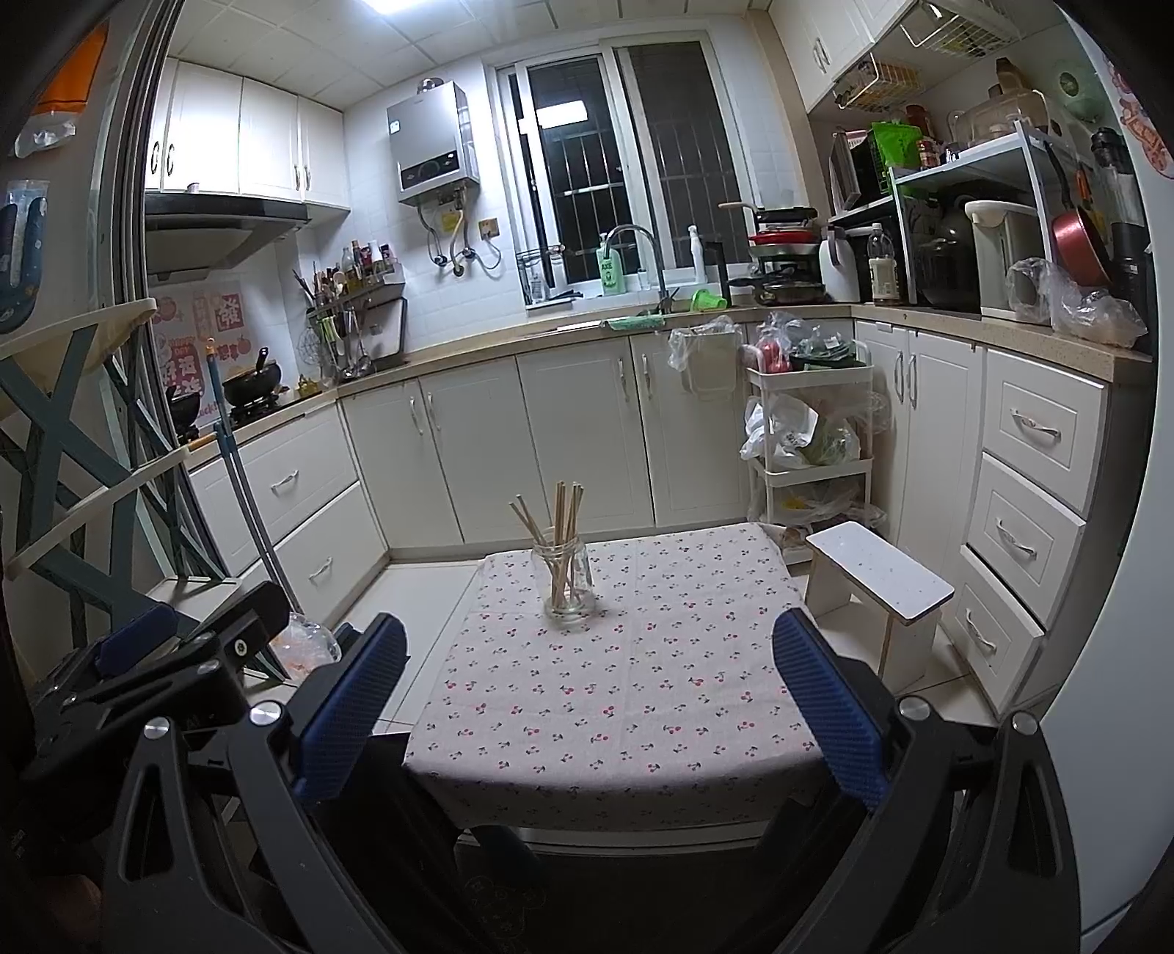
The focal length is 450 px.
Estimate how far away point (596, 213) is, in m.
1.766
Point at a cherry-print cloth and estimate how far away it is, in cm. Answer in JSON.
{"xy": [654, 713], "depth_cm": 46.3}
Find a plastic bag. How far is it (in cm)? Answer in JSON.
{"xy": [303, 647], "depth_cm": 81.1}
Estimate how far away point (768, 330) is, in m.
1.156
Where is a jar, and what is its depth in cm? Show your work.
Location: (564, 584)
Edges: (535, 586), (591, 575)
Size in pixels = √((591 - 535)² + (586 - 575)²) = 57 px
Real size ≈ 8.6 cm
Distance from the camera = focal length · real size / size in pixels = 450 · 8.6 / 57 = 67.9 cm
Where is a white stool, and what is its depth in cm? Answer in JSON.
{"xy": [845, 551], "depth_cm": 93.1}
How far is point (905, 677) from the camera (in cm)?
78.0
